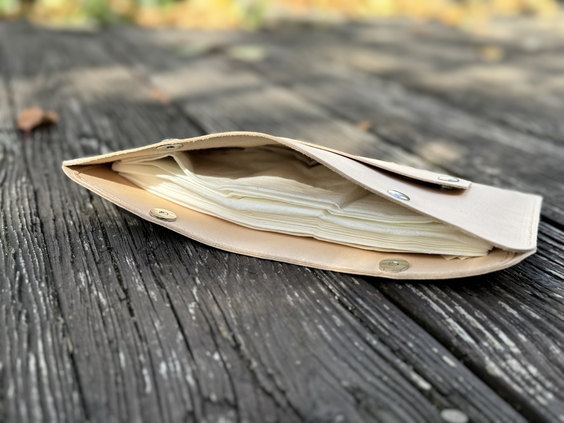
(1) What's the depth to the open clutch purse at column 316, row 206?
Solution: 33.3 cm.
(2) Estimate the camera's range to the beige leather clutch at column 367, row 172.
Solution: 31.6 cm.
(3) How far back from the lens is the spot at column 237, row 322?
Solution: 29.9 cm.
